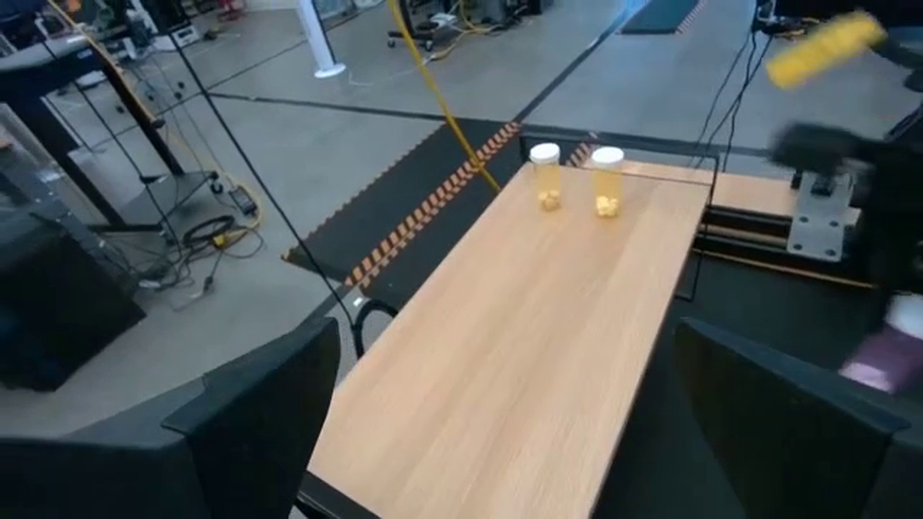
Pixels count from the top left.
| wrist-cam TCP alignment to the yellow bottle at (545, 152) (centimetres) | right 6.3, up 0.6 |
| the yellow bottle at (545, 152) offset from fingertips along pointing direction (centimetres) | 34.2 |
